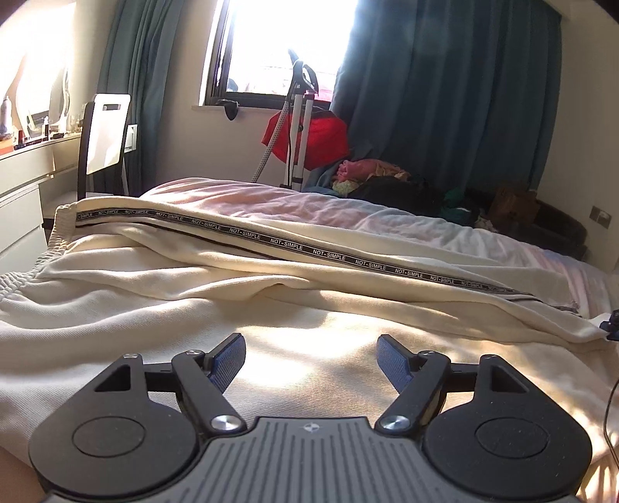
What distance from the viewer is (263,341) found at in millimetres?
236

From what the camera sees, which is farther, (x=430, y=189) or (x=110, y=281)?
(x=430, y=189)

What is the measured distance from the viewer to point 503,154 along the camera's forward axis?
1.47m

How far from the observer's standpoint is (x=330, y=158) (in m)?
1.29

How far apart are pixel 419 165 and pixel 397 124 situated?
0.28 m

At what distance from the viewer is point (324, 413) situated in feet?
0.60

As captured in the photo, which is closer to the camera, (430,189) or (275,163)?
(430,189)

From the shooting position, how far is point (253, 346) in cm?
22.8

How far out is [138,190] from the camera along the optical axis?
1589 mm

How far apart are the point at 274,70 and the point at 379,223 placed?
1500 mm

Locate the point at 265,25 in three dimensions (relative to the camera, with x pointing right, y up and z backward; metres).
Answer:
(-0.294, 1.524, -1.313)

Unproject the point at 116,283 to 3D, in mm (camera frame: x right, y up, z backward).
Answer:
(-193, -16, -234)

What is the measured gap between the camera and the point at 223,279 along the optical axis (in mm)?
304

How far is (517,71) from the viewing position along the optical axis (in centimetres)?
116.8

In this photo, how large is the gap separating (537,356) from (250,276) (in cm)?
36.8

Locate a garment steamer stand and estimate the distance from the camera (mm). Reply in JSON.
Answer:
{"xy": [298, 128], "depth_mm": 1023}

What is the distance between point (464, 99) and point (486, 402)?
183.0 cm

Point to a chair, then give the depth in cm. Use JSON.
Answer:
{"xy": [103, 143], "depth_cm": 93.1}

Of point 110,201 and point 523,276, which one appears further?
point 523,276
